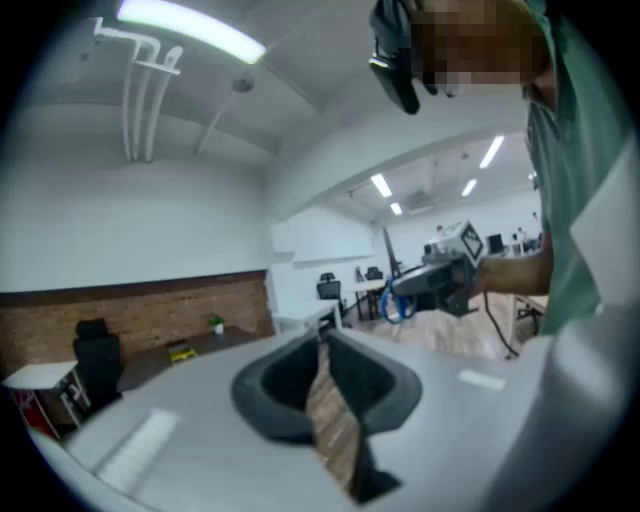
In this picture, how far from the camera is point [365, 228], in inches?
237.8in
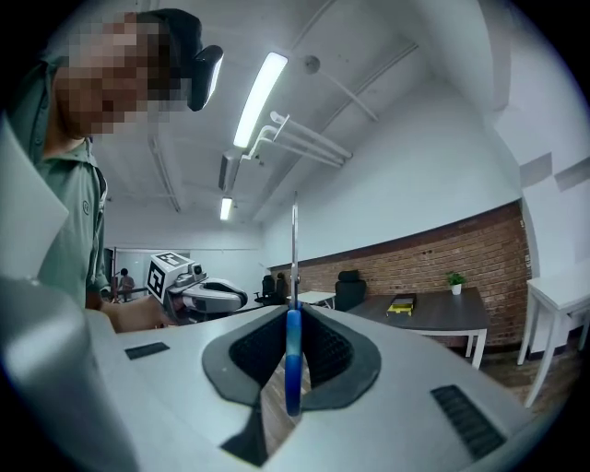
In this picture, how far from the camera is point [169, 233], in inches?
128.5in
